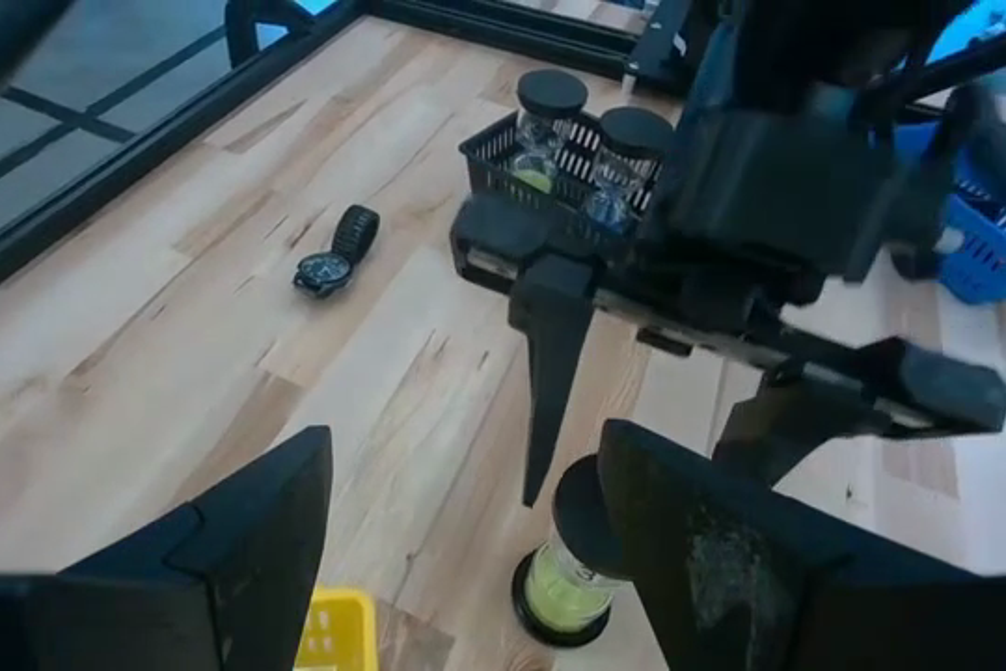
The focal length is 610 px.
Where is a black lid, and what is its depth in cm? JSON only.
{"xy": [552, 92], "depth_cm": 39.1}
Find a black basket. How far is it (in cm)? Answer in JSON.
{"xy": [490, 150], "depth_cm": 44.5}
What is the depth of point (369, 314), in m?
0.396
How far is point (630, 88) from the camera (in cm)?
59.4
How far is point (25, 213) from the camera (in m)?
0.421
